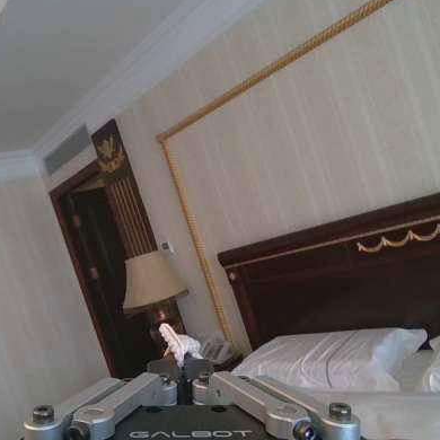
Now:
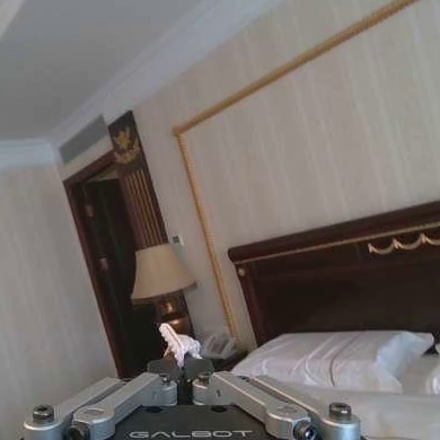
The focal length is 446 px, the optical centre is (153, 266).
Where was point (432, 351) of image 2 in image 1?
[426, 347]
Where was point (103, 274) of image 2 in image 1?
[93, 284]
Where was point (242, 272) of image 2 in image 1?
[233, 276]
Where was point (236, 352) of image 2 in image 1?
[231, 357]
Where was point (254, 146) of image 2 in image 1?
[238, 149]
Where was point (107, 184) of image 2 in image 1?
[93, 193]
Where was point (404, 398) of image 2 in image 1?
[402, 397]
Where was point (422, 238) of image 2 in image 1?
[410, 235]
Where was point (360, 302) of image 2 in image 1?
[352, 301]
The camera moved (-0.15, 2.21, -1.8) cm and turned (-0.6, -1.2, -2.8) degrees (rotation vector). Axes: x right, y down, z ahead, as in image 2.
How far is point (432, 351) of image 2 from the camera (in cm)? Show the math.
In image 1: (426, 347)
Lens distortion: small
With the camera's turn undone = (426, 347) rotated by (0.6, 1.2, 2.8) degrees = (434, 357)
Parallax in y = 357 - 351 = 6 px, too small to triangulate
Depth ~ 185.3 cm
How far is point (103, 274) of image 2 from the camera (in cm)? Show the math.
In image 1: (93, 284)
Lens distortion: small
With the camera's turn undone = (93, 284) rotated by (0.6, 1.2, 2.8) degrees = (102, 277)
Parallax in y = 277 - 274 = 3 px, too small to triangulate
Depth ~ 392.8 cm
